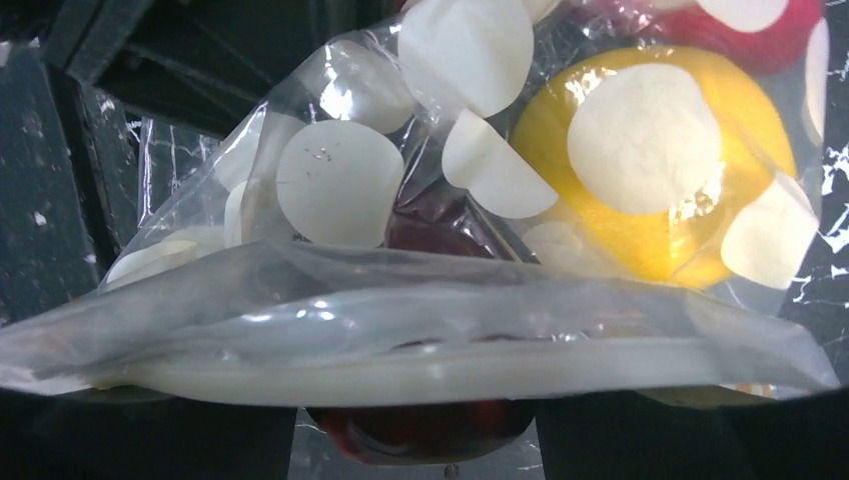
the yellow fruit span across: 6 cm
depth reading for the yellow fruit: 10 cm
